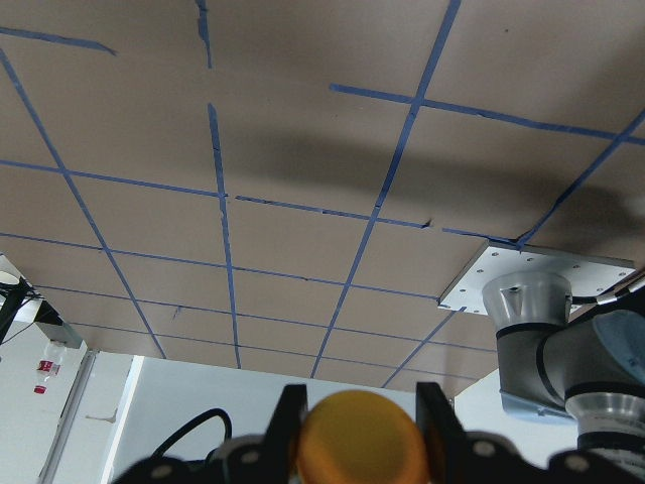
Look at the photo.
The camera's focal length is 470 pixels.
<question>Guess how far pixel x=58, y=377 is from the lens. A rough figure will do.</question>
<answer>The camera is 62 inches from pixel x=58, y=377.</answer>
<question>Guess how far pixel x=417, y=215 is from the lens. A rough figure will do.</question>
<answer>The camera is 28 inches from pixel x=417, y=215.</answer>
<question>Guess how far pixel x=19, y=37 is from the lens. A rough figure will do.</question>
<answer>The camera is 20 inches from pixel x=19, y=37.</answer>
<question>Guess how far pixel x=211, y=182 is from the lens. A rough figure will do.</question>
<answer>The camera is 27 inches from pixel x=211, y=182.</answer>
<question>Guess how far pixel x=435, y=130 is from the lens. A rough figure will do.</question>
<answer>The camera is 22 inches from pixel x=435, y=130.</answer>
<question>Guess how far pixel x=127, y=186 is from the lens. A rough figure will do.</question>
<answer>The camera is 28 inches from pixel x=127, y=186.</answer>
